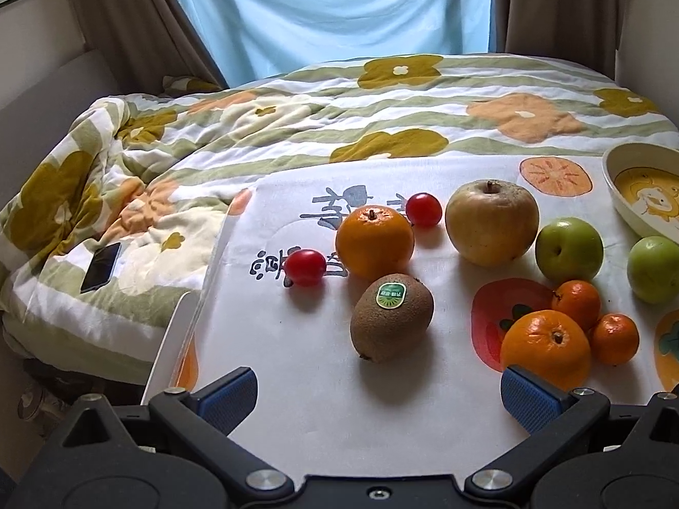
If they were exactly equal in size, which would fill more of the frame: the dark phone or the kiwi? the kiwi
Scanning the image like a line of Arabic text, which would you come to first, the kiwi or the dark phone? the kiwi
If a torch held at the camera lights two identical objects, which ends up lit more strongly, the kiwi or the dark phone? the kiwi
If the picture were mirrored horizontally, on which side of the kiwi would the dark phone show up, right or left? right
To push the yellowish apple off the farther of the photo's left and right edges, which side of it do I poke, right or left? right
On a centred gripper, which side is a bumper pad against the yellowish apple least needed, right or left? left
